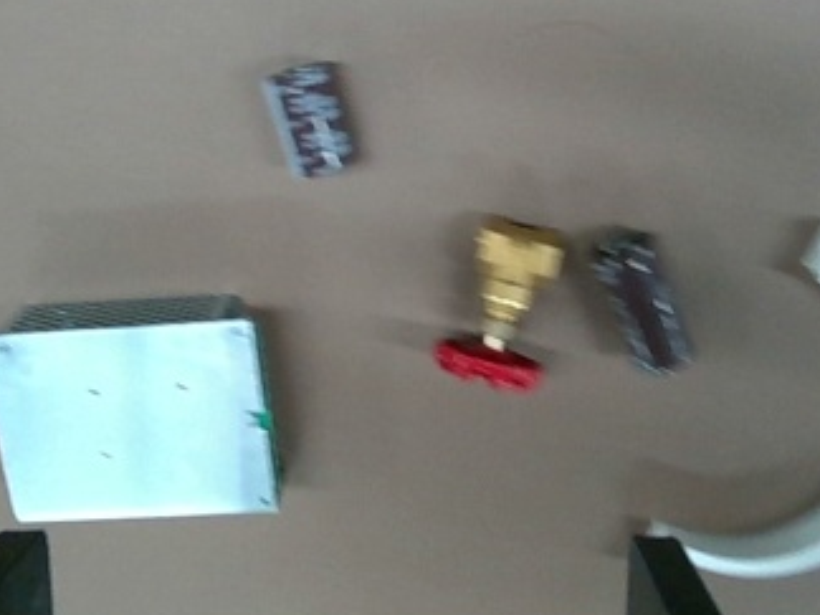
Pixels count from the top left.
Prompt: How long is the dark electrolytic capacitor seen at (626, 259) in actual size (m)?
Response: 0.070 metres

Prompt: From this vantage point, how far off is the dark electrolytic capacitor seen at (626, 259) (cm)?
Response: 44.4 centimetres

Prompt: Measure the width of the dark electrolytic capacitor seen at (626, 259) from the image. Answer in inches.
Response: 1.1 inches

